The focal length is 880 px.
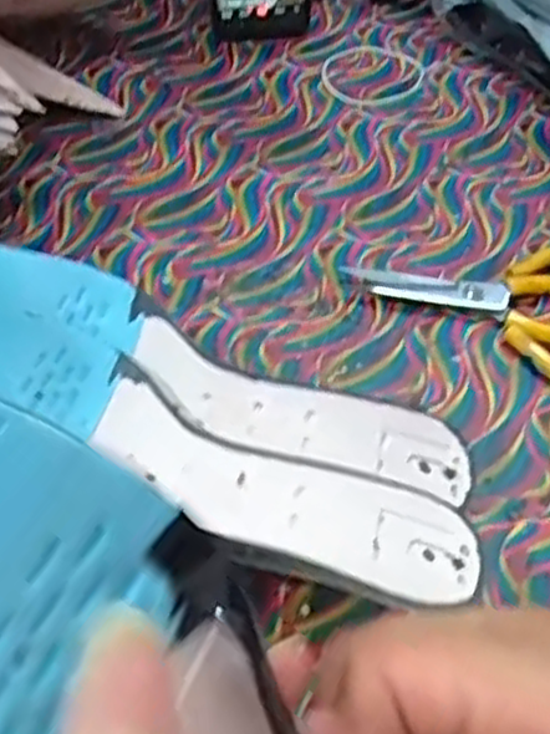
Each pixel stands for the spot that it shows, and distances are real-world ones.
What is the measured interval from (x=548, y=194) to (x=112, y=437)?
1.131 feet

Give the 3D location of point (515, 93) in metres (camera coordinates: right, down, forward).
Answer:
(0.184, -0.208, 0.648)

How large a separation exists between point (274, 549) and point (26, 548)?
0.194m

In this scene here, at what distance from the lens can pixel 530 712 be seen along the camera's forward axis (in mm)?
185

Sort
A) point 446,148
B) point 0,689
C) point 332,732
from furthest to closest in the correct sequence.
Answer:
1. point 446,148
2. point 332,732
3. point 0,689

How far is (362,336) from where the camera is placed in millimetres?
489

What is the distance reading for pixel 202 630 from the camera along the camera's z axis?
0.585ft

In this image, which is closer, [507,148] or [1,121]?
[1,121]

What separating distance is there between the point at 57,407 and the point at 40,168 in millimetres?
248

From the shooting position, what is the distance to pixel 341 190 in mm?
568

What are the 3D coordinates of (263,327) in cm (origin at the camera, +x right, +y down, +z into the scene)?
(-0.6, -2.2, 48.9)

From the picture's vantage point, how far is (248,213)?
55.0 cm

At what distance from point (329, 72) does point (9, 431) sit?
557 millimetres

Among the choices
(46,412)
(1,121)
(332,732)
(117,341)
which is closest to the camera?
(332,732)

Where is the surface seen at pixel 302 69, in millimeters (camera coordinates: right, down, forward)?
(21, -227, 649)

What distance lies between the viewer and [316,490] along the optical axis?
14.21 inches

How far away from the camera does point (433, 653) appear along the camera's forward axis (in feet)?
0.642

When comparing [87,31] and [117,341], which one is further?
[87,31]

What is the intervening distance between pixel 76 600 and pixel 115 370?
23.1 cm

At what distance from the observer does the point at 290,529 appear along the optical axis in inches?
13.62

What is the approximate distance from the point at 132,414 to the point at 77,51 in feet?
1.297

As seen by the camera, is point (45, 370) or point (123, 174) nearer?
point (45, 370)

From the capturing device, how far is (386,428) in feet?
1.304
